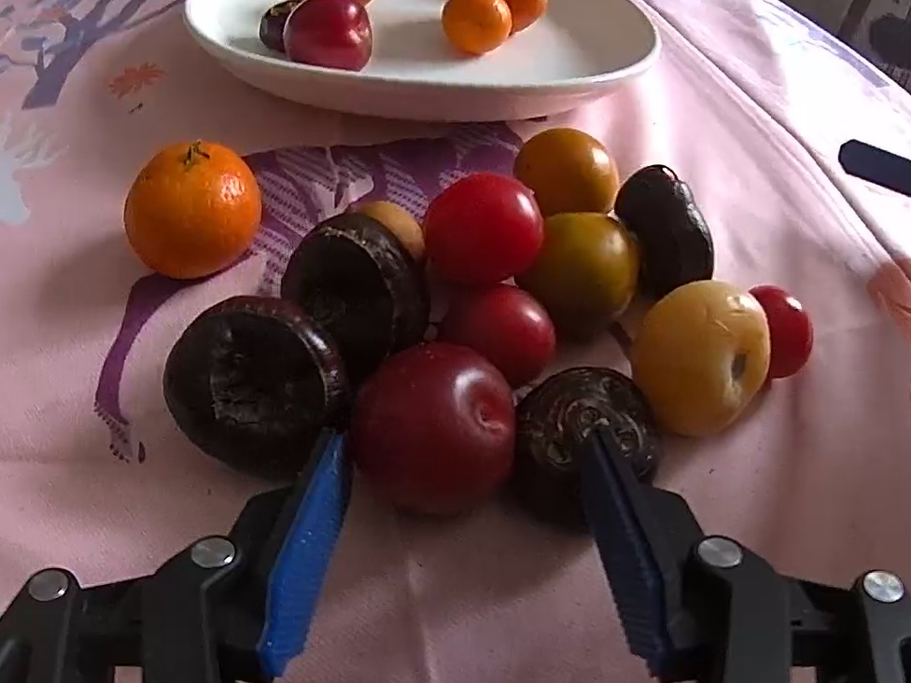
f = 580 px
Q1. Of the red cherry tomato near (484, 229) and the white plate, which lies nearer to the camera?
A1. red cherry tomato

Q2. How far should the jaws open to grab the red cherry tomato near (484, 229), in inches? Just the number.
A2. 1.2

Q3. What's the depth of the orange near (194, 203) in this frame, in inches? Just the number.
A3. 6.1

